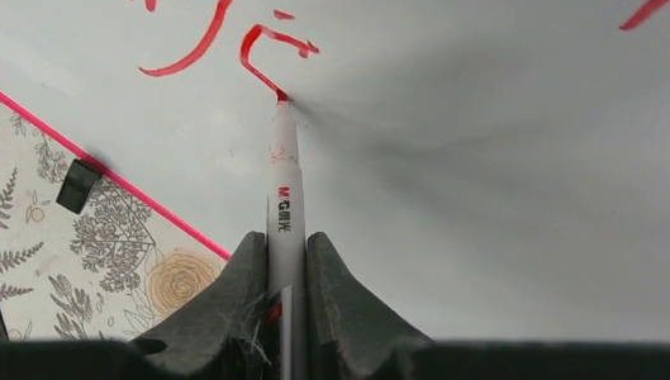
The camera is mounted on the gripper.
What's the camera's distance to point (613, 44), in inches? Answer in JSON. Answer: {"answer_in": 5.2}
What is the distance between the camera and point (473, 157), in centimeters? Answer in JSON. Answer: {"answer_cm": 16.9}
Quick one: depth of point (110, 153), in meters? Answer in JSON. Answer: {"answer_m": 0.243}
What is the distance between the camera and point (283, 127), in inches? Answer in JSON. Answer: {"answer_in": 6.6}
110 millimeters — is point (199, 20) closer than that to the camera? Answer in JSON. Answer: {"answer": false}
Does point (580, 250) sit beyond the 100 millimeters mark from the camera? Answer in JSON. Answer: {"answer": true}
